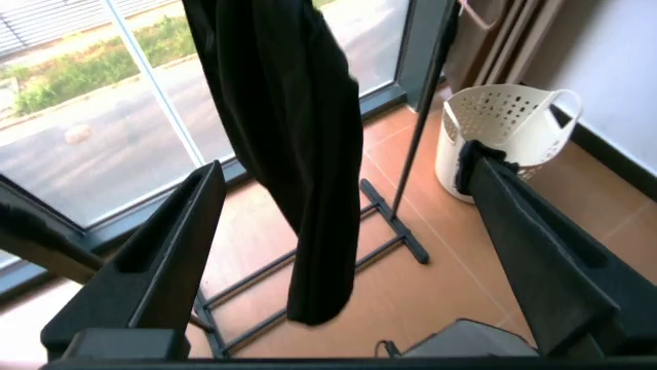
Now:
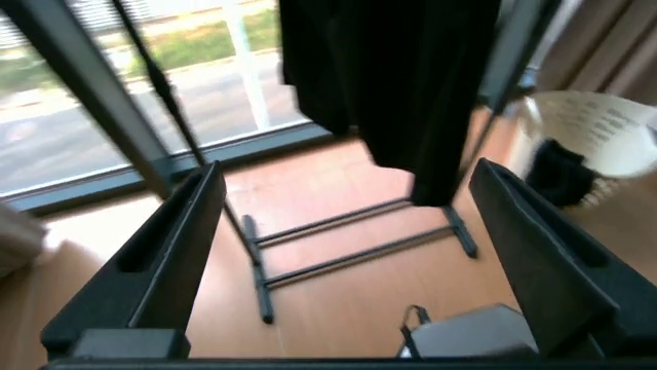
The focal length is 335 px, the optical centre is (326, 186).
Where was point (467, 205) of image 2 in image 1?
[410, 211]
